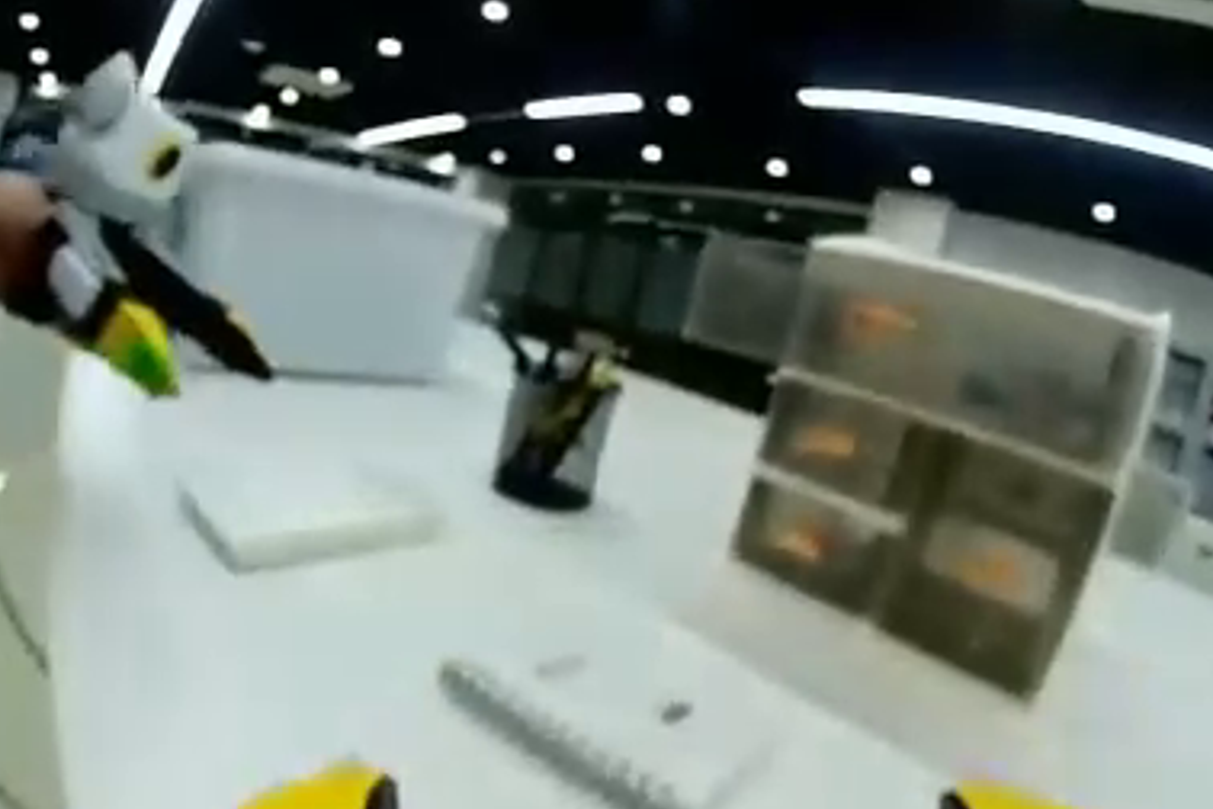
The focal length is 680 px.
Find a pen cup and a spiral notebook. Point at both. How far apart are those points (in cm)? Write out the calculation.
Pen cup: pixel (550, 428), depth ≈ 48.3 cm
Spiral notebook: pixel (614, 727), depth ≈ 23.6 cm
Difference in the image plane ≈ 14.3 cm
Depth difference = 48.3 − 23.6 = 24.7 cm
Distance = √(difference in the image plane² + depth difference²) = √(14.3² + 24.7²) = 28.5 cm
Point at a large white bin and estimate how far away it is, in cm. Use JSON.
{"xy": [332, 268], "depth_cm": 67.1}
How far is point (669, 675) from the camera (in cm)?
28.6
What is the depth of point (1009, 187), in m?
4.498
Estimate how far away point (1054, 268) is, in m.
4.667
